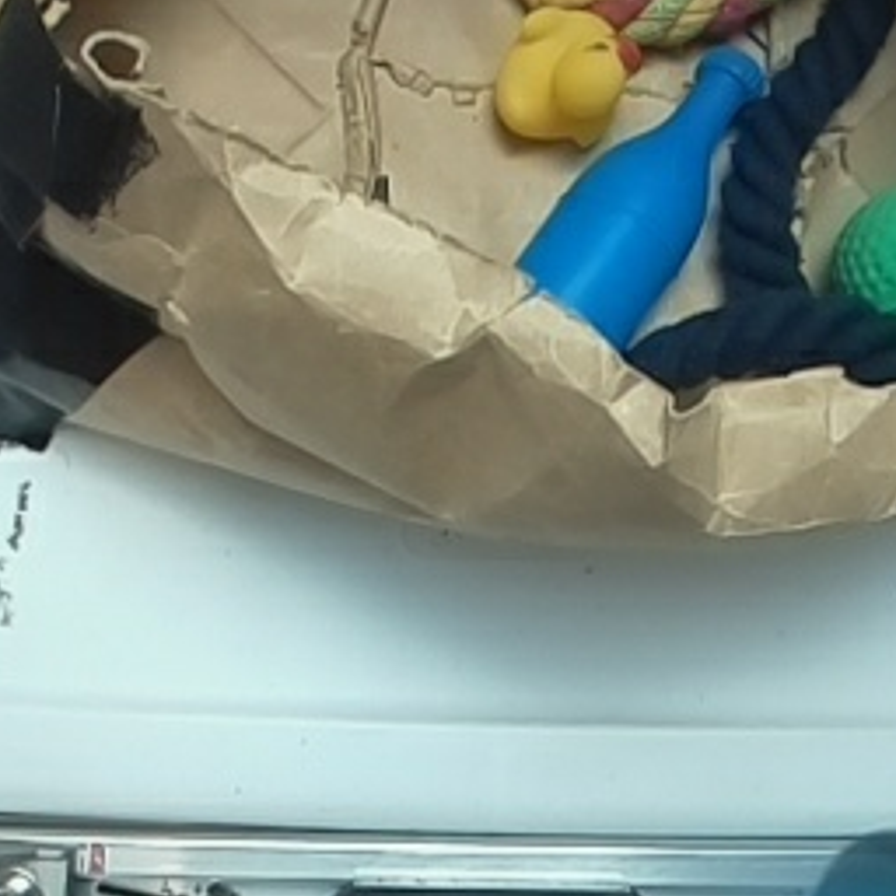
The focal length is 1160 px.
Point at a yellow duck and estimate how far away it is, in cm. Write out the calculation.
Pixel: (565, 78)
Edge pixels: (513, 53), (613, 103)
Size in the image = √((613 − 513)² + (103 − 53)²) = 112 px
Actual size ≈ 2.8 cm
Depth = focal length × actual size / size in the image = 1160 × 2.8 / 112 = 29.0 cm
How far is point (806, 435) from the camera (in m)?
0.17
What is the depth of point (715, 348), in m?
0.25
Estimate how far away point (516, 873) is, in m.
0.28
